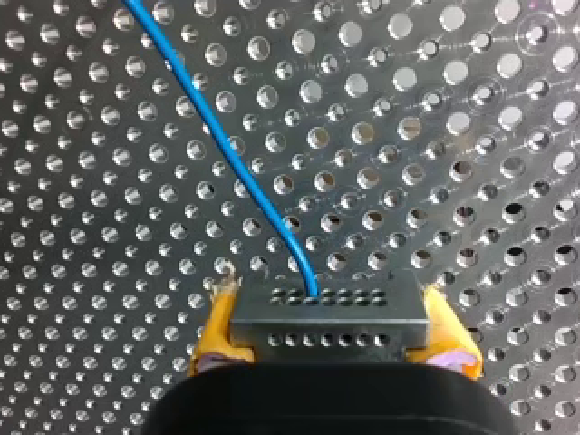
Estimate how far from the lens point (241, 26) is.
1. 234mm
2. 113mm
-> 1.
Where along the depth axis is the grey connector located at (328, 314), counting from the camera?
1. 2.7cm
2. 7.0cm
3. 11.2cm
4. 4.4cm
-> 3.
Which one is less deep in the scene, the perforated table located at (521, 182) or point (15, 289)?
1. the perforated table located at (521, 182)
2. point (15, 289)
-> 1.
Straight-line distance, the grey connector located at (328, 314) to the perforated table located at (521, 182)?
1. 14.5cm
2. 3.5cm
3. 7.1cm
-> 1.
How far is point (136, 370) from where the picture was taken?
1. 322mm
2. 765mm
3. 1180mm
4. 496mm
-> 1.
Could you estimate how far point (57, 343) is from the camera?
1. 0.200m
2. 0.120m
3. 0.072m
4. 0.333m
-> 4.
